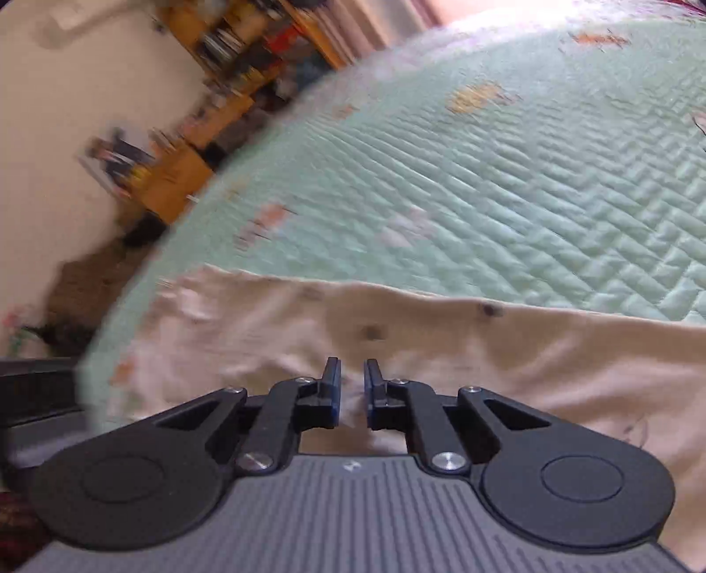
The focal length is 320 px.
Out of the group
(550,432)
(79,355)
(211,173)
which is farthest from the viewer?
(211,173)

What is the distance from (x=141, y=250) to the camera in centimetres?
131.5

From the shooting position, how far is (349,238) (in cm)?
29.5

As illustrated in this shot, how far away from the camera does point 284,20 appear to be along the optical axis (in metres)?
1.664

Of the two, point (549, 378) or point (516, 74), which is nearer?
point (549, 378)

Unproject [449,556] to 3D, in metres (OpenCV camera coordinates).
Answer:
(0.014, 0.040, 0.035)

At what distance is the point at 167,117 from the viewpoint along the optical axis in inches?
74.10

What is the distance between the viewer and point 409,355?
168 mm

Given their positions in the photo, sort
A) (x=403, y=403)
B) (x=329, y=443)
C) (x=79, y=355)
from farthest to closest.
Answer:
(x=79, y=355) > (x=329, y=443) > (x=403, y=403)

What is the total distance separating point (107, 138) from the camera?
1.539 metres

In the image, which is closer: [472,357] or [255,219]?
[472,357]

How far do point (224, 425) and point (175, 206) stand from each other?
1726 mm

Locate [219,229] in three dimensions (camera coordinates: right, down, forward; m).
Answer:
(-0.247, -0.106, 0.571)

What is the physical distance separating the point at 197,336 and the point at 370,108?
517mm

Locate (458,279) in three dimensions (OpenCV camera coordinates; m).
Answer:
(0.065, -0.005, 0.196)

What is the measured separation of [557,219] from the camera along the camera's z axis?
0.179m

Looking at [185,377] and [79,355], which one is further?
[79,355]

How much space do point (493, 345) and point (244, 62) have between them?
270.9 cm

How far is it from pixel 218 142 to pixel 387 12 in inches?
57.78

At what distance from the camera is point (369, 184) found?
350mm

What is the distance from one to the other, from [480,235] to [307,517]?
20.3cm

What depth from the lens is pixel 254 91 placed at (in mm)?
1945

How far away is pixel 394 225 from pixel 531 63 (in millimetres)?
386
